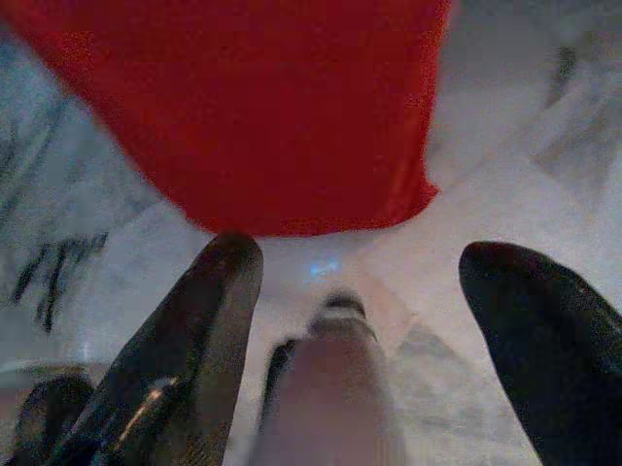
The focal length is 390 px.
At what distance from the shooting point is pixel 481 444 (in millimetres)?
575

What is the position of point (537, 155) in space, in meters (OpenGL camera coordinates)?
(0.348, 0.106, -0.598)

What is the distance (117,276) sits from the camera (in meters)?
0.666

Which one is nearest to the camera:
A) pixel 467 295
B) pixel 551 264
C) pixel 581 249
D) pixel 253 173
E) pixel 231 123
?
pixel 551 264

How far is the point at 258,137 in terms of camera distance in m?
0.355

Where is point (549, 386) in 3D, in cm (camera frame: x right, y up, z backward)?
(4.2, -2.8, -6.9)

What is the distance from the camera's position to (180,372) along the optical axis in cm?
5.6

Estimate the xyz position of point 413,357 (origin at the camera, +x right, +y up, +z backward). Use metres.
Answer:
(0.157, -0.201, -0.595)

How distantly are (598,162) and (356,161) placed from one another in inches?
16.87

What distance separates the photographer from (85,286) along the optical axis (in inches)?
26.49

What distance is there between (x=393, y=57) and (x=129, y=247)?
54.6cm

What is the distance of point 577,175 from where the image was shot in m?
0.591

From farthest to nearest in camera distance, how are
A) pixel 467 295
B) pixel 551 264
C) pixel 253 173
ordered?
pixel 253 173
pixel 467 295
pixel 551 264

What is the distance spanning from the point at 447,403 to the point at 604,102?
51.4 cm

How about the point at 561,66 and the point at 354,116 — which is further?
the point at 561,66

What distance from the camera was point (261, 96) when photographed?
12.33 inches

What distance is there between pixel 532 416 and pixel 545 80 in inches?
26.57

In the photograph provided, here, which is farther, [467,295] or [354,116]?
[354,116]

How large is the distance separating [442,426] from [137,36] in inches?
24.42

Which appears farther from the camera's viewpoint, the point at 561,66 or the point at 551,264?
the point at 561,66

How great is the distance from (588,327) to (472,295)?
3.4 centimetres

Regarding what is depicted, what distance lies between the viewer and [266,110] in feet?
1.070

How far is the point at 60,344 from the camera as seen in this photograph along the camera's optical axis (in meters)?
0.672
